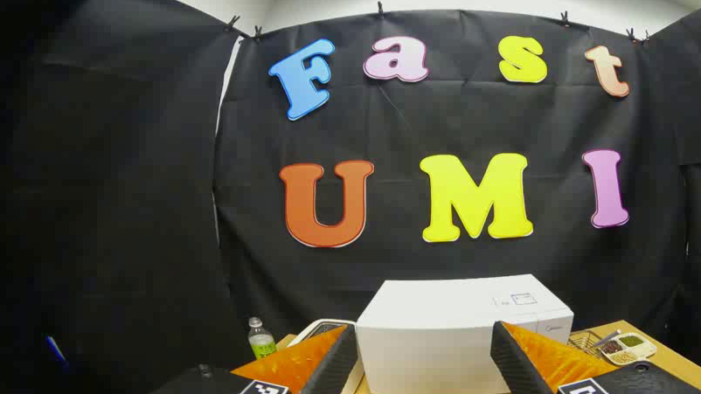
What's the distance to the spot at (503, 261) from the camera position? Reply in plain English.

The spot at (503, 261) lies at roughly 70.8 centimetres from the camera.

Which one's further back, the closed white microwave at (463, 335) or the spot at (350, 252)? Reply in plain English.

Of the closed white microwave at (463, 335) and the spot at (350, 252), the one sitting further away is the spot at (350, 252).

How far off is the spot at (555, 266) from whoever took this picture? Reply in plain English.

The spot at (555, 266) appears at a camera distance of 64.6 centimetres.

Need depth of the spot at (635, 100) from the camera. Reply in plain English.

From the lens, the spot at (635, 100) is about 54.4 centimetres away.

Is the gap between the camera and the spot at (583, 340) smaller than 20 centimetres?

Nope.

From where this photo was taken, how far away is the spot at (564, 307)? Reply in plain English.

The distance from the camera to the spot at (564, 307) is 33.8 centimetres.

